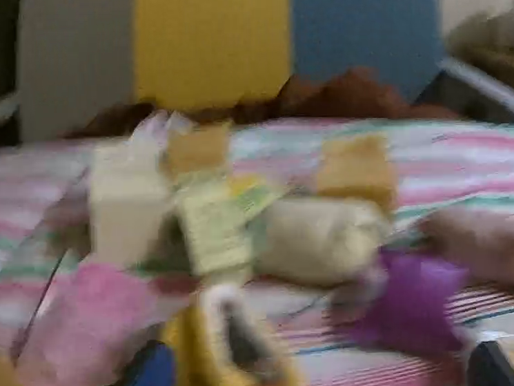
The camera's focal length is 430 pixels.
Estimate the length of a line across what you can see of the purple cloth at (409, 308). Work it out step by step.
Physical span ~ 5.3 cm
Opposite edges: (401, 350), (420, 254)
Span in the image = sqrt((420 - 401)**2 + (350 - 254)**2) = 98 px
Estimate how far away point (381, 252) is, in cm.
24.8
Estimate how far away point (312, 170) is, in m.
0.389
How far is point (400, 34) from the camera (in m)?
0.933
